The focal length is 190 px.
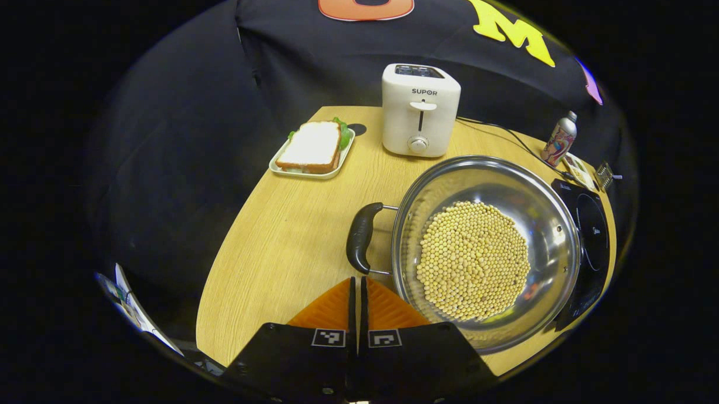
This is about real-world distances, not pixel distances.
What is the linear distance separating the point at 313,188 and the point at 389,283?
0.185m

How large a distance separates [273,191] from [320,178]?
0.081 metres

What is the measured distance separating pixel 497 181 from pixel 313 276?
0.272 metres

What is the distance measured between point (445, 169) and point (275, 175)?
0.265 m

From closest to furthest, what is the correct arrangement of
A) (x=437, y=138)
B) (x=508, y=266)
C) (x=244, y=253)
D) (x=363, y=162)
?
(x=508, y=266) → (x=244, y=253) → (x=437, y=138) → (x=363, y=162)

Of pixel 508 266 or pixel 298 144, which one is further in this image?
pixel 298 144

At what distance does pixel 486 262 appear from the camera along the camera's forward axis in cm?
17.9

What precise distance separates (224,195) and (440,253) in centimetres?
56.4

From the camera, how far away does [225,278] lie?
18.9 cm

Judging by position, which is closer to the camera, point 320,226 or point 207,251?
point 320,226

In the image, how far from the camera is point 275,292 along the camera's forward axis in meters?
0.183

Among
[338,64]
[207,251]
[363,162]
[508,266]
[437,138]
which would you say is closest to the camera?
[508,266]

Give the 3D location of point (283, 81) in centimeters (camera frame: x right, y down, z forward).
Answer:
(-23.3, -41.2, 42.4)

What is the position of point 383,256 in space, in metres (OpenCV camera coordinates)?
(0.028, 0.073, 0.209)

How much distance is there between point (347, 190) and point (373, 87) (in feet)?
1.271

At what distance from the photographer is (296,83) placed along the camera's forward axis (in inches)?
17.16

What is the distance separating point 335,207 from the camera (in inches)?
9.99

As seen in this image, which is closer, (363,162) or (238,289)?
(238,289)

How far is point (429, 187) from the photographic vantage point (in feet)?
0.640

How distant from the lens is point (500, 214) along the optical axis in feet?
0.691

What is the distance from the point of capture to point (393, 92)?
209 mm

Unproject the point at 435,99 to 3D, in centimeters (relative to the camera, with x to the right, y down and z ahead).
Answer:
(10.1, -15.6, 20.1)

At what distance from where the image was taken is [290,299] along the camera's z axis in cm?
17.8
